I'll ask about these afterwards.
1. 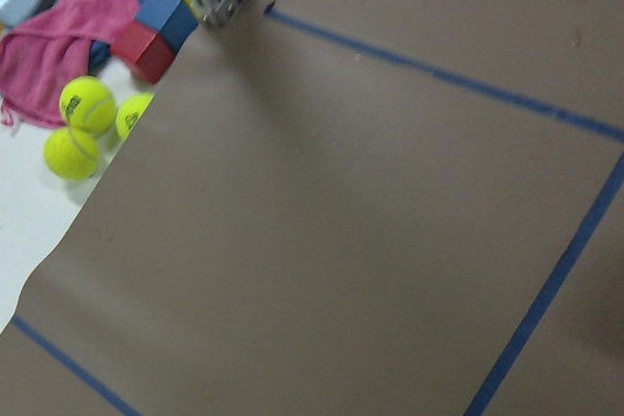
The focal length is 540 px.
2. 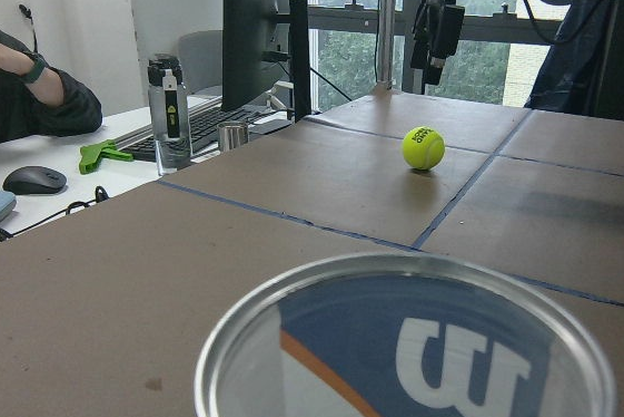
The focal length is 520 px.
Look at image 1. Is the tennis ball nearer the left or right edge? left
